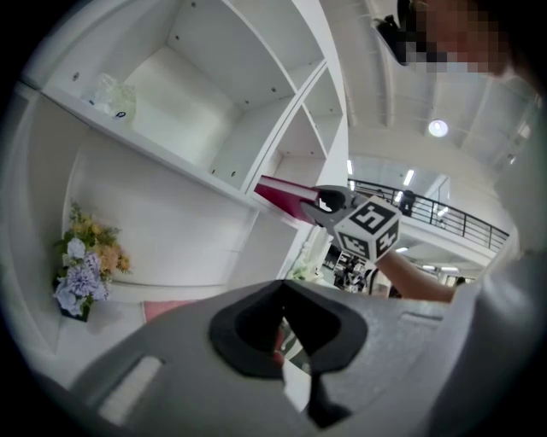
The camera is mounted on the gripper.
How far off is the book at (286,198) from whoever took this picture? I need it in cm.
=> 32.5 cm
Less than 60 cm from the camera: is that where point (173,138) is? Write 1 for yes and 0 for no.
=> 1
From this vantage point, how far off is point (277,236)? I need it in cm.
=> 53.7 cm
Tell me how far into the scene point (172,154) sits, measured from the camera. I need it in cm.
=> 14.4 cm
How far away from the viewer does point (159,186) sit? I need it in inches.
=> 11.8 in
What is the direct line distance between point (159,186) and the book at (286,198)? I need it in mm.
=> 380 mm
